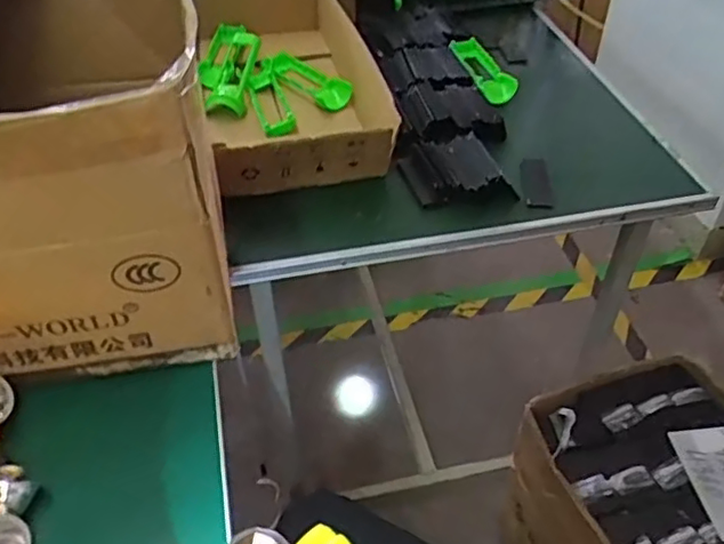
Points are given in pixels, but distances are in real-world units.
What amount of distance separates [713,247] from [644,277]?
22.3 cm

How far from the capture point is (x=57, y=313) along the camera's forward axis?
0.500 meters

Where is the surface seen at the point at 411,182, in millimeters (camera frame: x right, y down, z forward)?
(60, -108, 816)

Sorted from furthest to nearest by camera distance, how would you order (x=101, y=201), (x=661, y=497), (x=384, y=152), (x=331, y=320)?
(x=331, y=320) → (x=661, y=497) → (x=384, y=152) → (x=101, y=201)

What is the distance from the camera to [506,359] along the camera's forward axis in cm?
170.5

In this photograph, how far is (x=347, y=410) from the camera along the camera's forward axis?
1.497 m

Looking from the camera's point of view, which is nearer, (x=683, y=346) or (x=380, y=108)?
(x=380, y=108)

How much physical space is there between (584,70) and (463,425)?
91.6 cm

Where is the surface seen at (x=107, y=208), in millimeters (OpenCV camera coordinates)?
(-165, -41, 439)

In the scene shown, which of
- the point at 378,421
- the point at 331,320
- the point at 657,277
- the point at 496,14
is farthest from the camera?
the point at 657,277

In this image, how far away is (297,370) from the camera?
1538mm

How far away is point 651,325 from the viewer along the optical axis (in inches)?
67.48

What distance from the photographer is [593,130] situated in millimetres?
1156

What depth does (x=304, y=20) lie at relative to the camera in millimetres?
1103

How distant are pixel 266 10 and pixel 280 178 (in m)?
0.481

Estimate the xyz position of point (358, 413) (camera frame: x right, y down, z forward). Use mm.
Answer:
(-9, 313, 1497)

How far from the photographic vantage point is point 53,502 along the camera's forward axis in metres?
0.490

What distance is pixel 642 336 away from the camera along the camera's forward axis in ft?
5.488

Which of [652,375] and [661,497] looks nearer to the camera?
[661,497]

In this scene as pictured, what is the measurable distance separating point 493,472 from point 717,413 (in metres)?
0.406

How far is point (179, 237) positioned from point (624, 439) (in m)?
0.777

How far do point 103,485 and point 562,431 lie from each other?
690 millimetres

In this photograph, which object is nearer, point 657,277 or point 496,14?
point 496,14
